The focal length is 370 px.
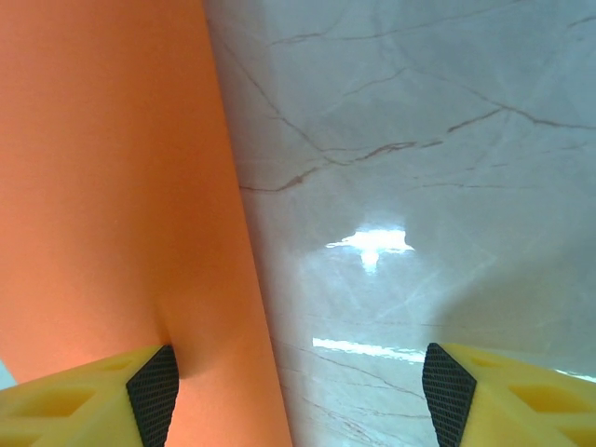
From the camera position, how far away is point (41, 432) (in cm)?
5.6

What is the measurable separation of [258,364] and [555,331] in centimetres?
7.6

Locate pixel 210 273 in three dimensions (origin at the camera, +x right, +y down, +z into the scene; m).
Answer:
(-0.020, 0.012, 0.089)

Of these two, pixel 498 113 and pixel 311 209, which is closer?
pixel 498 113

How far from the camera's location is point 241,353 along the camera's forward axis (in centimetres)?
10.0

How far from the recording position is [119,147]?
7.7 centimetres

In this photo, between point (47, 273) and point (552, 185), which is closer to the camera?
point (552, 185)

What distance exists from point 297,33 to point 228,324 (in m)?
0.071

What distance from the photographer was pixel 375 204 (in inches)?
3.36

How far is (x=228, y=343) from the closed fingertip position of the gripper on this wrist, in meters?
0.019

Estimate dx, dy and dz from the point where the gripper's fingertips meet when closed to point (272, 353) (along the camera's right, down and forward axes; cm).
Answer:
(-0.8, 0.7, 2.6)

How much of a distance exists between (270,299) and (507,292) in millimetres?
64

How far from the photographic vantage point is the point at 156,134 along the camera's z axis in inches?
3.01

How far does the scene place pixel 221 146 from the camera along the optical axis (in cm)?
8.7

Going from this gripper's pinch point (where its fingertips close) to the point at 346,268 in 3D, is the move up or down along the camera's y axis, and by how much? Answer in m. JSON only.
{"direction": "up", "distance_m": 0.023}

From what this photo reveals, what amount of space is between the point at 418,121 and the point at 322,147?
0.070ft

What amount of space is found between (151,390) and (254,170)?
0.183 feet

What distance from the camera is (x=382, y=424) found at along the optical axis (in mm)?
121

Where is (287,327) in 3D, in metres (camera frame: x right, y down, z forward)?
(-0.002, 0.033, 0.116)

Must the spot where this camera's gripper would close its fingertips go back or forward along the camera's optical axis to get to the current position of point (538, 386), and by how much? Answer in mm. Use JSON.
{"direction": "back", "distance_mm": 25}

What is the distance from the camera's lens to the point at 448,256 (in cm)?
8.5

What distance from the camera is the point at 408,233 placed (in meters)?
0.086

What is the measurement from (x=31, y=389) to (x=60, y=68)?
0.205ft

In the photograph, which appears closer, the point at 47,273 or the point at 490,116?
the point at 490,116

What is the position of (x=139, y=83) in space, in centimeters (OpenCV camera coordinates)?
(-3.1, -2.9, 7.4)
